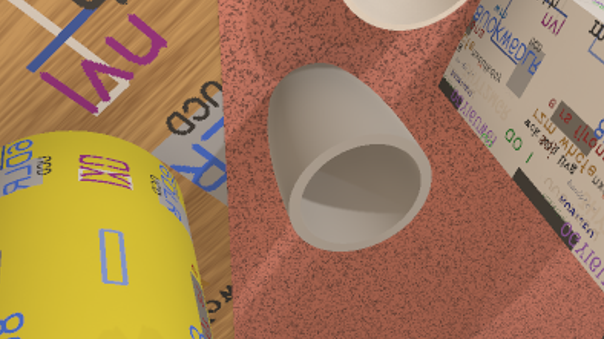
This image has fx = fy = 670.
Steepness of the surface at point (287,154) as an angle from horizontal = 88°
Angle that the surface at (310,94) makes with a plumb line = 7°
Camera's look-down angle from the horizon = 49°
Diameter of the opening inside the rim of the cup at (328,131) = 0.046 m
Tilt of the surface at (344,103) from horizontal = 87°
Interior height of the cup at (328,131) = 0.057 m
